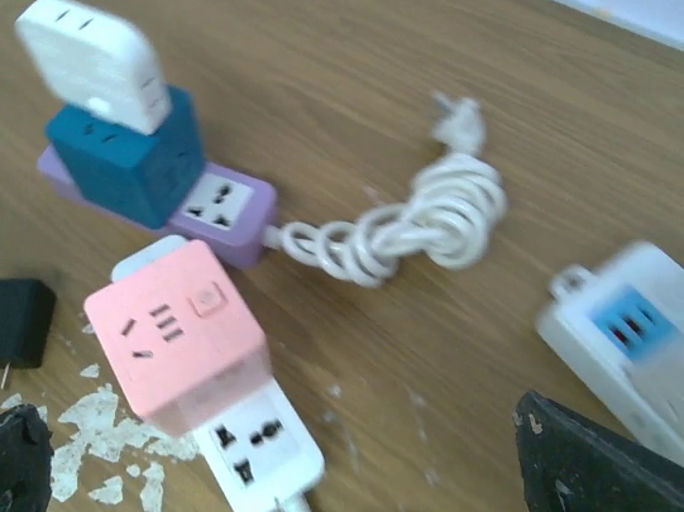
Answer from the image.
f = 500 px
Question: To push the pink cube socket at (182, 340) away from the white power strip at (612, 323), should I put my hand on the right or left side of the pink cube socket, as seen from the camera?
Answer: right

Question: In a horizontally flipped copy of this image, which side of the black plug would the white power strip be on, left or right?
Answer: left

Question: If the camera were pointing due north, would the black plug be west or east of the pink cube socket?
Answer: west

